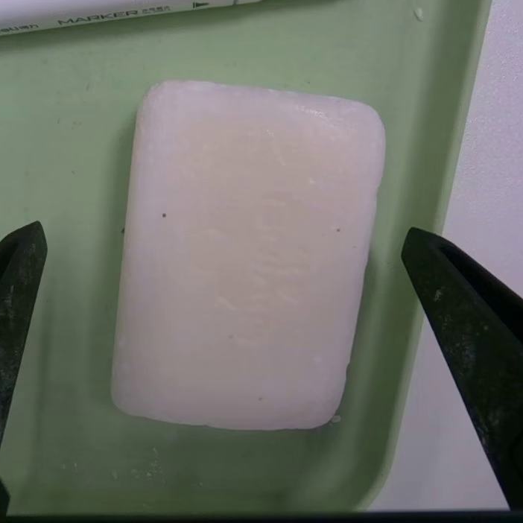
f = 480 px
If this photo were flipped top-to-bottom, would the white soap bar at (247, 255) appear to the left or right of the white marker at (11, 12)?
right

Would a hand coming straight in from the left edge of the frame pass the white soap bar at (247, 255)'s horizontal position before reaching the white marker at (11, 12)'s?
no

